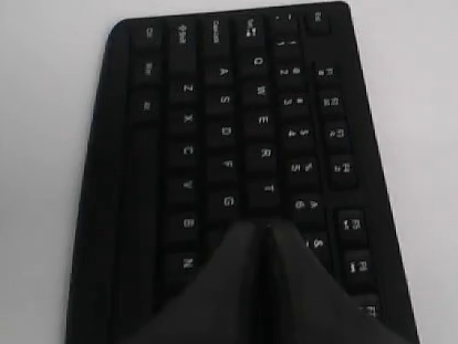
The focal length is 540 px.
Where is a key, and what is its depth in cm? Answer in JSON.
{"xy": [143, 100], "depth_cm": 28.2}
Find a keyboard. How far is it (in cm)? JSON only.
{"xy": [231, 116], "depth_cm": 27.6}
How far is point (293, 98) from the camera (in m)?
0.28
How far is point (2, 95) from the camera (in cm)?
30.6
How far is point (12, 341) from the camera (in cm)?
24.1
